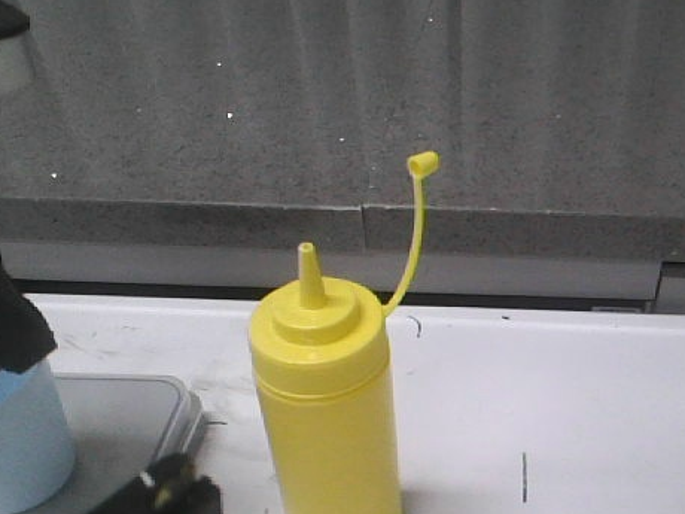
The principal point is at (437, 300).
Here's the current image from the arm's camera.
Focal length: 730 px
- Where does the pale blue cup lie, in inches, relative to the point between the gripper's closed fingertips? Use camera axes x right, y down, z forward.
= [-8.0, 1.5, 9.4]
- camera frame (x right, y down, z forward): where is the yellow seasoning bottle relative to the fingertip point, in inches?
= [-2.1, -0.8, 7.3]
